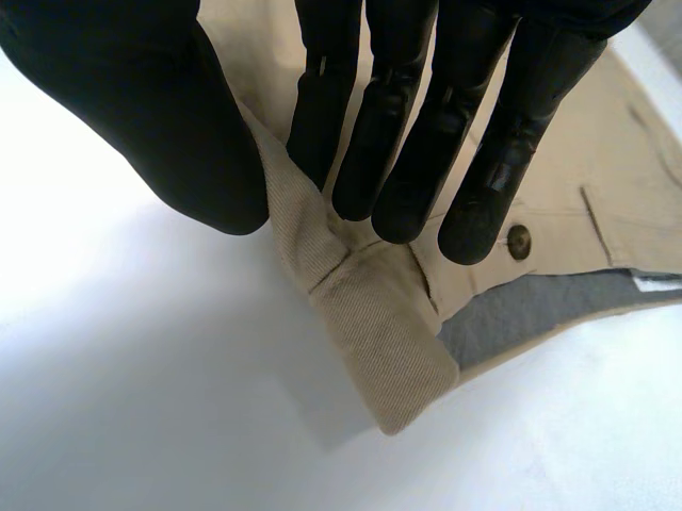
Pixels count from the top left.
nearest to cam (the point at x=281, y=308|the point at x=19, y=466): point at x=19, y=466
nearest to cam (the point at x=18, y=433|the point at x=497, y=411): point at x=18, y=433
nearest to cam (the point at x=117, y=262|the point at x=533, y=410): point at x=117, y=262
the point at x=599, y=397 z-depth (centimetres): 21.8
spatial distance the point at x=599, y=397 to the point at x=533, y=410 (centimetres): 5.0
